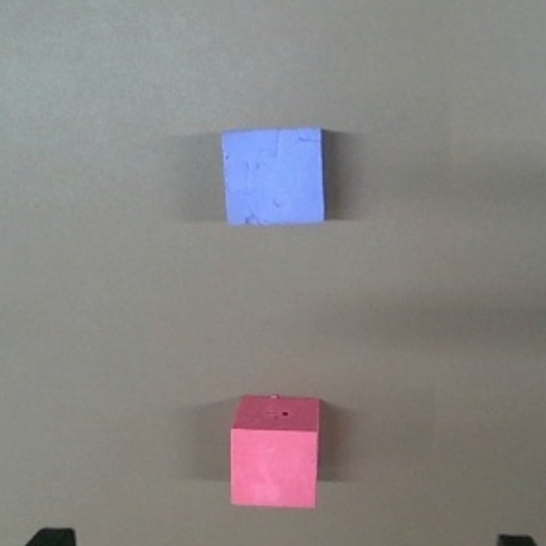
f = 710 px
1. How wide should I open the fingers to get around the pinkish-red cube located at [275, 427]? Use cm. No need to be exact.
6 centimetres.
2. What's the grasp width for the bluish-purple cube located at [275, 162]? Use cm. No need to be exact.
6 centimetres.
